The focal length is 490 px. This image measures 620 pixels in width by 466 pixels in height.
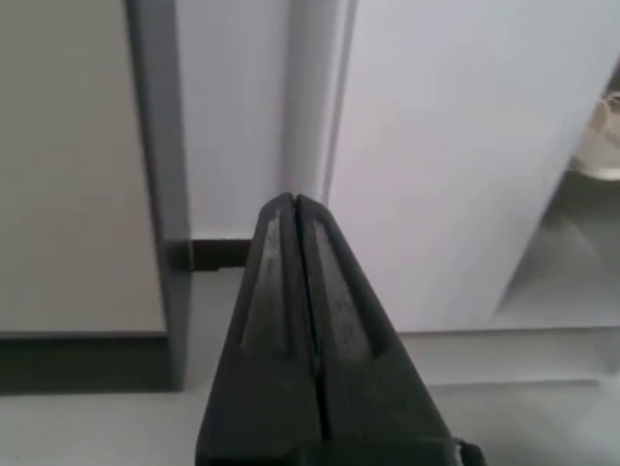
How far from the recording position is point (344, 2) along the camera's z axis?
37.4cm

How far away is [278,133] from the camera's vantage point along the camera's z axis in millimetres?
725

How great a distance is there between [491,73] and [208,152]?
429mm

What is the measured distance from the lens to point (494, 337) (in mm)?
733

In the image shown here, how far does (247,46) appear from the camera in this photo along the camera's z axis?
632 millimetres

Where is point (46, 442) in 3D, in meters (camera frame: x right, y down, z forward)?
(-0.334, 0.267, 0.581)

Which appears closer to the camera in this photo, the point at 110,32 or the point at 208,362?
the point at 110,32

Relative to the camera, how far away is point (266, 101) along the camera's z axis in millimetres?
689

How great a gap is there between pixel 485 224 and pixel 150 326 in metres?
0.398

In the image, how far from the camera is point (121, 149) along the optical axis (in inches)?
16.35

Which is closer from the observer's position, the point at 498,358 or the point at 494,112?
the point at 494,112

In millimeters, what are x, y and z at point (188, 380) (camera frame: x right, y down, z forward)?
(-173, 209, 673)

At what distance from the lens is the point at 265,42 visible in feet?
2.074

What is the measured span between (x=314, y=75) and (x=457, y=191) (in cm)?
18.1

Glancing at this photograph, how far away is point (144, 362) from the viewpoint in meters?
0.637

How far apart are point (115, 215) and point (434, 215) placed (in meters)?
0.323

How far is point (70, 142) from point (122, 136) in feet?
0.154

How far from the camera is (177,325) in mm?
614

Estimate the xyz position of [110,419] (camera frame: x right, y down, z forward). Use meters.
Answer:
(-0.263, 0.246, 0.614)

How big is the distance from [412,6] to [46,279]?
0.446 meters

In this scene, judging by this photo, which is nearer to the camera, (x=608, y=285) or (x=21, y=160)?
(x=21, y=160)
